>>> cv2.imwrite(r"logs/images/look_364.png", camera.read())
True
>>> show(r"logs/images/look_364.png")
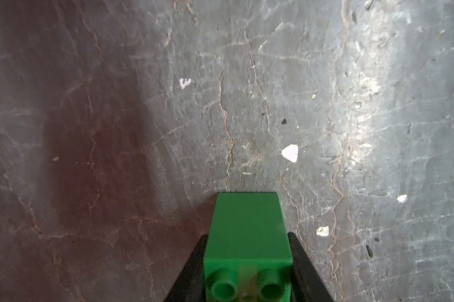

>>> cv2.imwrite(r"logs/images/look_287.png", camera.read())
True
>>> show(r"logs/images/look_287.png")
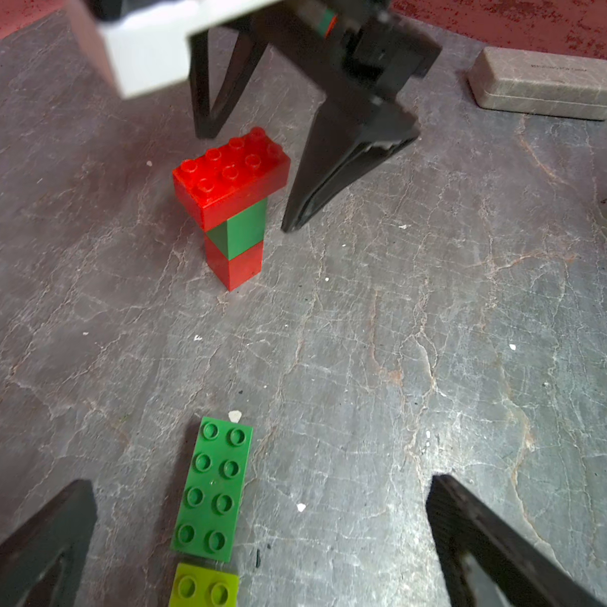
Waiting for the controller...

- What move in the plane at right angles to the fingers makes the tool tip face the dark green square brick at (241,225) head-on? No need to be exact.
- left: 0.01 m / up: 0.03 m
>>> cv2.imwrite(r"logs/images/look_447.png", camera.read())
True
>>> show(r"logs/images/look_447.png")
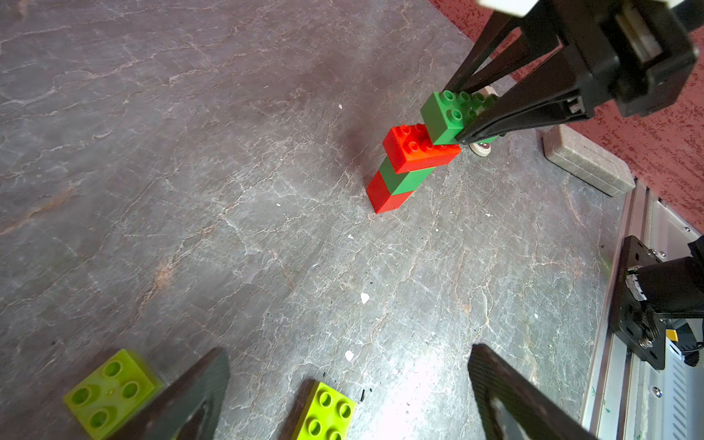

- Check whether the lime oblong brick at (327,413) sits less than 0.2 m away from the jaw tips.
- yep
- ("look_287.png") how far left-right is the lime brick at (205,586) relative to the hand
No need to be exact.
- left: 0.03 m
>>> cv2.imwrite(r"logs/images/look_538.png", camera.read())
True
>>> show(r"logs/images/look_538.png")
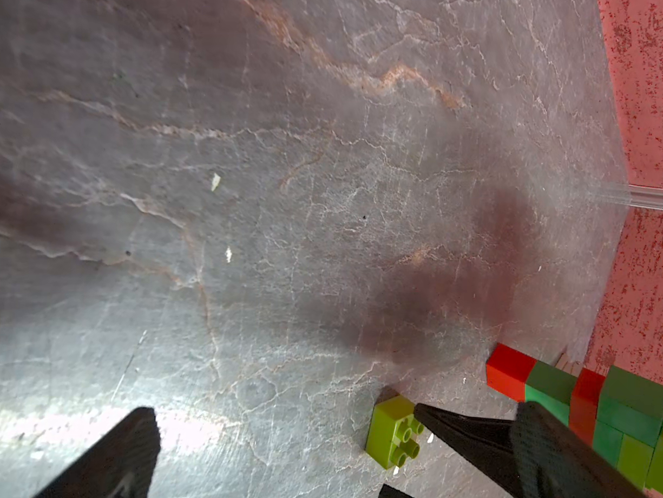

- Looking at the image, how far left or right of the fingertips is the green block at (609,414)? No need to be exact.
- right: 0.22 m
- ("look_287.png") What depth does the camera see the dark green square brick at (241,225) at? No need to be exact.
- approx. 0.22 m
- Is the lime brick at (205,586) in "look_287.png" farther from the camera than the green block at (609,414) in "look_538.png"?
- nope
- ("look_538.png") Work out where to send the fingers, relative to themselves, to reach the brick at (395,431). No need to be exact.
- right: 0.04 m / down: 0.14 m / forward: 0.09 m
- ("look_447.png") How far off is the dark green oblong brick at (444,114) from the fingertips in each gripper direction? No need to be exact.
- right: 0.07 m / up: 0.07 m / forward: 0.13 m
